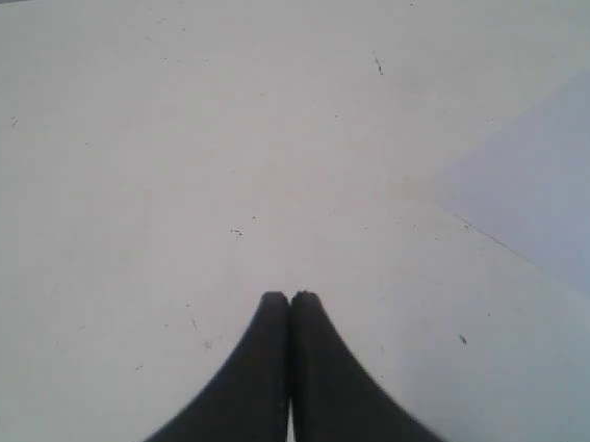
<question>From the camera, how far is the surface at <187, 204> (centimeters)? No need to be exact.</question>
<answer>Approximately 34 cm</answer>
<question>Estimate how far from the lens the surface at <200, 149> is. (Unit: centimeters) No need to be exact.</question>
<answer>Approximately 38 cm</answer>
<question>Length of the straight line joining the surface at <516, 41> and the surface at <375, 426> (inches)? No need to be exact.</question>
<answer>Approximately 18 in</answer>
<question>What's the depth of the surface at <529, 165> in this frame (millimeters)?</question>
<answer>Approximately 338 mm</answer>
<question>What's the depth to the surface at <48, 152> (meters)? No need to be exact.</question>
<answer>Approximately 0.39 m</answer>
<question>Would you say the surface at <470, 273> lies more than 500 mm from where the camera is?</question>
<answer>No</answer>
